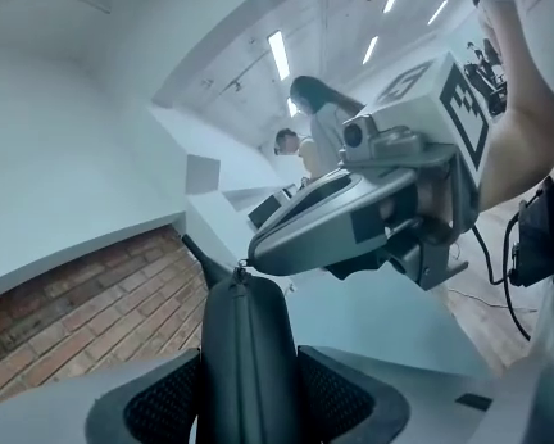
Range to the case at 248,415?
Approximately 5.3 centimeters.
please estimate depth for the surface at 345,221
Close to 8.8 centimeters.
What's the camera's distance to the surface at 144,189?
80.2 centimeters, roughly.
What's the camera's distance to the surface at 113,229?
It's 53.1 centimeters away.
Not the pixel distance, the real one: how far is the surface at 113,229 from the case at 248,415?
roughly 72.9 centimeters
With the surface at 105,316 as zero, what's the depth of the surface at 201,155?
Roughly 62.6 centimeters farther from the camera.
